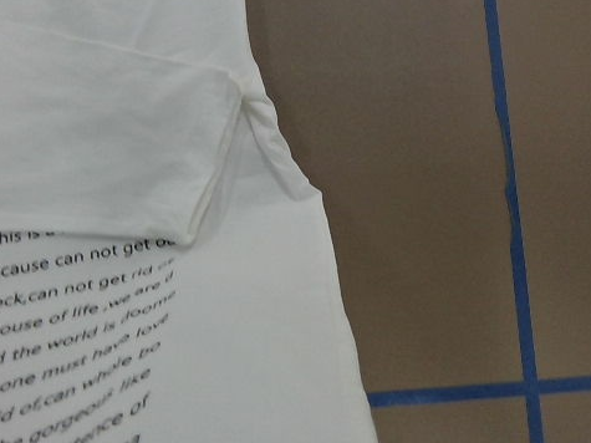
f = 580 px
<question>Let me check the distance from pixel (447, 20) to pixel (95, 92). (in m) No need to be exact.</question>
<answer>0.27 m.</answer>
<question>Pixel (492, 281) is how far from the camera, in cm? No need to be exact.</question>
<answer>41 cm.</answer>
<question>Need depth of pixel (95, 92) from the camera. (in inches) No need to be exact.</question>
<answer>17 in.</answer>
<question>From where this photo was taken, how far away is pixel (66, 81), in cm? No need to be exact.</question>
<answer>43 cm.</answer>
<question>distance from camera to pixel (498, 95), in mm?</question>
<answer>431 mm.</answer>
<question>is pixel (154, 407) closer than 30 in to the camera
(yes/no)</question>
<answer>Yes.</answer>
